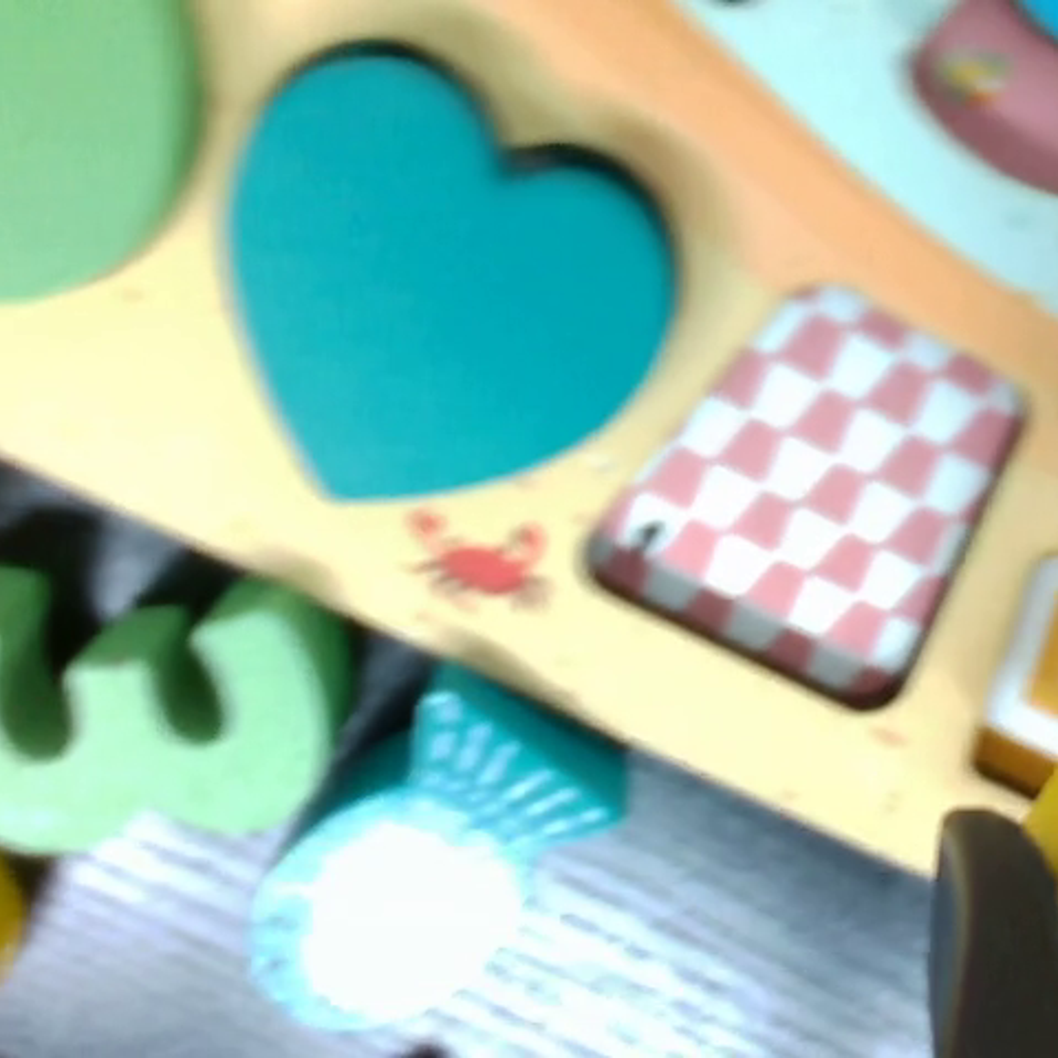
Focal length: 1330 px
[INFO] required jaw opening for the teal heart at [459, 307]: 3 centimetres
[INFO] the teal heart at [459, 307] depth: 11 centimetres
